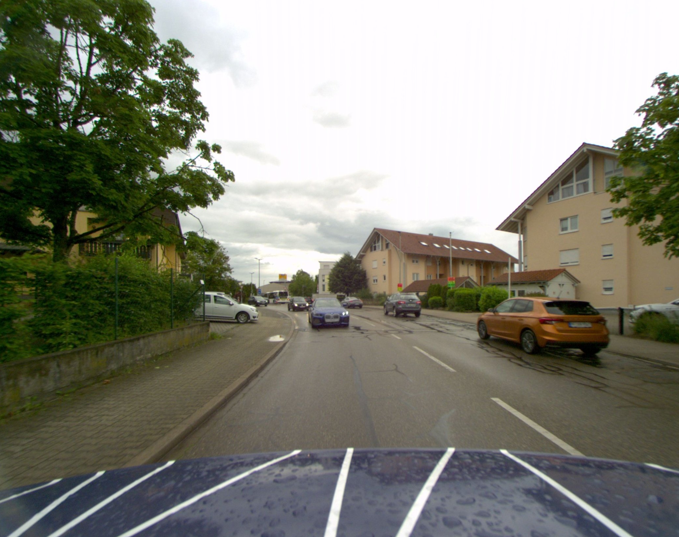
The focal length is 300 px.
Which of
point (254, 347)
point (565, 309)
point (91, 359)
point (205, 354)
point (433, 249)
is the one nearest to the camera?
point (91, 359)

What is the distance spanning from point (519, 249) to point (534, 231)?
1996mm

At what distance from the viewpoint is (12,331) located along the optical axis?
4.40 metres

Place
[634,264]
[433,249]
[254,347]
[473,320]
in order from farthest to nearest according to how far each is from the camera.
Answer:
[433,249]
[634,264]
[473,320]
[254,347]

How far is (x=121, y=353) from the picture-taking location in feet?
18.8

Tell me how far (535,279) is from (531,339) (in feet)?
60.8

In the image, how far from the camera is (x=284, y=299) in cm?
6563

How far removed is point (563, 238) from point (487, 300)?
1285 centimetres

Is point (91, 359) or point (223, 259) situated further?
point (223, 259)

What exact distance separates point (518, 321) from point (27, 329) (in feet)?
33.2

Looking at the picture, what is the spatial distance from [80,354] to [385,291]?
4616 cm

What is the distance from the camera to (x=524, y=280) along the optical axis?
2284 cm

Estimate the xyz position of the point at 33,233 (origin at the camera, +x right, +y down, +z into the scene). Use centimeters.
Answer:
(-946, -103, 982)

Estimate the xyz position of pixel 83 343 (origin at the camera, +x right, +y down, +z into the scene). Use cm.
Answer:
(-462, 137, 548)

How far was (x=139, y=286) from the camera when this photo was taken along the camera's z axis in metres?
7.15

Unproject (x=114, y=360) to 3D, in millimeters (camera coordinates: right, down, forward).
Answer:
(-4130, 1708, 5538)

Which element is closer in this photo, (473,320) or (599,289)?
(473,320)

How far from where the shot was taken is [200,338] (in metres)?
9.20

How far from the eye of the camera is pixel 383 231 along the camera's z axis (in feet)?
166

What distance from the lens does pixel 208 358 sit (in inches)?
307

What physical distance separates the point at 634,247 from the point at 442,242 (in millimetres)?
34248

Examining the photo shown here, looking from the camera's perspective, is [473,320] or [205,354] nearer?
[205,354]

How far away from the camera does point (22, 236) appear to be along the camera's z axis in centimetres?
1093
